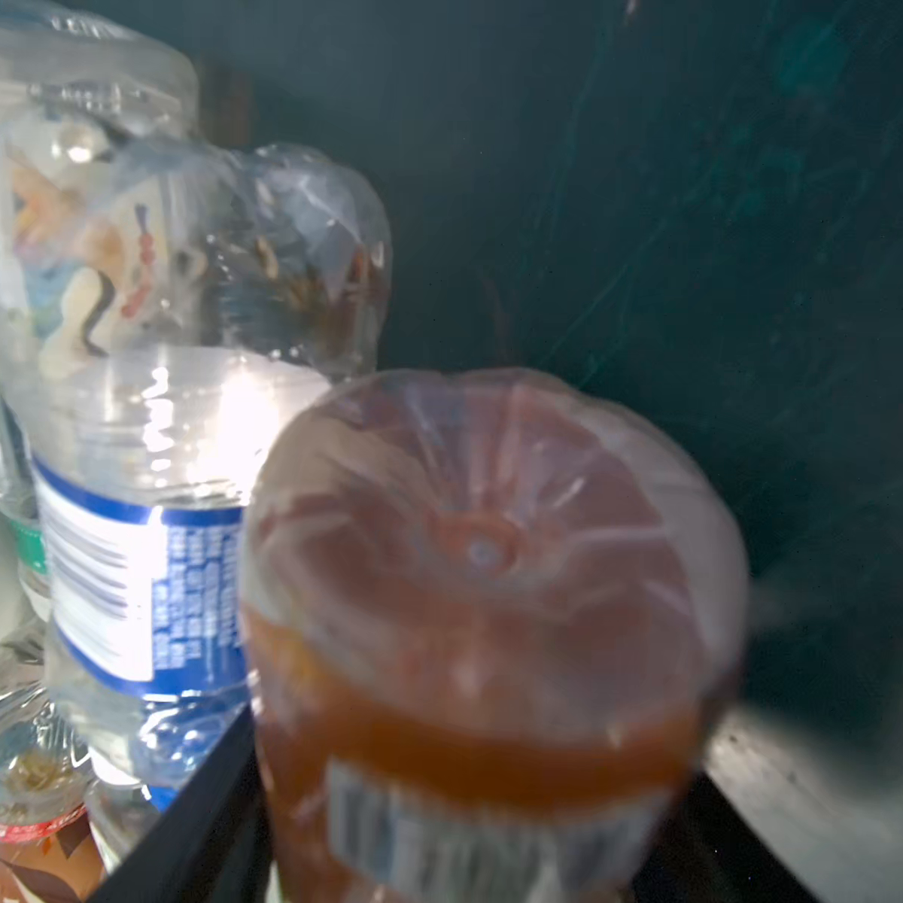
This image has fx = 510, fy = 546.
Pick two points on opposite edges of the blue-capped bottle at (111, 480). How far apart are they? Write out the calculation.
True span ≈ 10.6 cm
Edge pixels: (51, 691), (208, 145)
Span in the image = √((208 - 51)² + (691 - 145)²) = 568 px
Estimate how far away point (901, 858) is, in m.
0.081
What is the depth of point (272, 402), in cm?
7.8
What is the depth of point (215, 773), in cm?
7.3
